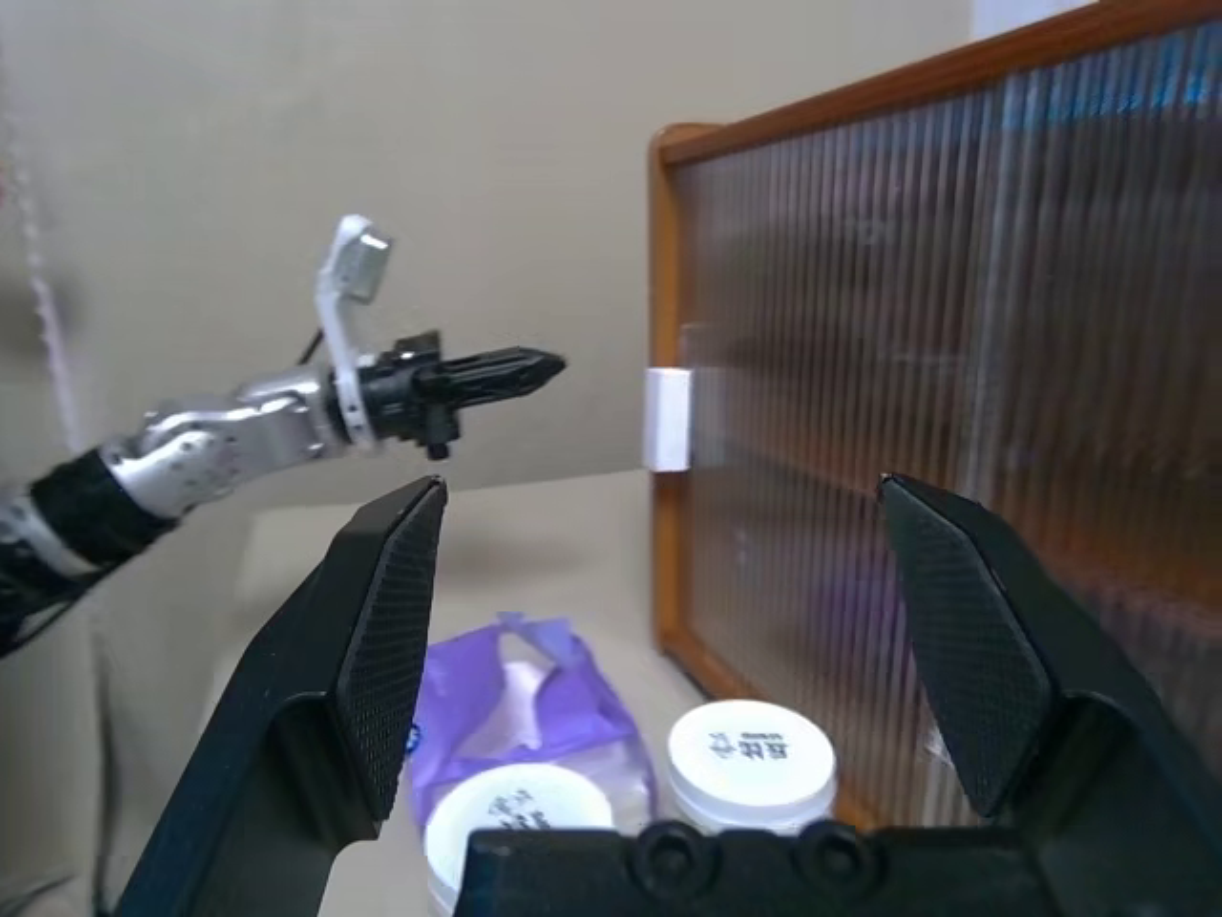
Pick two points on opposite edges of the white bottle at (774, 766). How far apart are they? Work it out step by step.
True span ≈ 4.8 cm
Endpoints: (668, 764), (834, 768)
Apparent span = √((834 − 668)² + (768 − 764)²) = 166 px
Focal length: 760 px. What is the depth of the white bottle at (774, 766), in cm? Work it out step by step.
Depth = focal length × true span / apparent span = 760 × 4.8 / 166 = 22.0 cm
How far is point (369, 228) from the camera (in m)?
0.39
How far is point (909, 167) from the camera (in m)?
0.24
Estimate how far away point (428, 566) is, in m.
0.10
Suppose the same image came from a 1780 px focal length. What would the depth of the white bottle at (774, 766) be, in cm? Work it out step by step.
Depth = focal length × true span / apparent span = 1780 × 4.8 / 166 = 51.5 cm
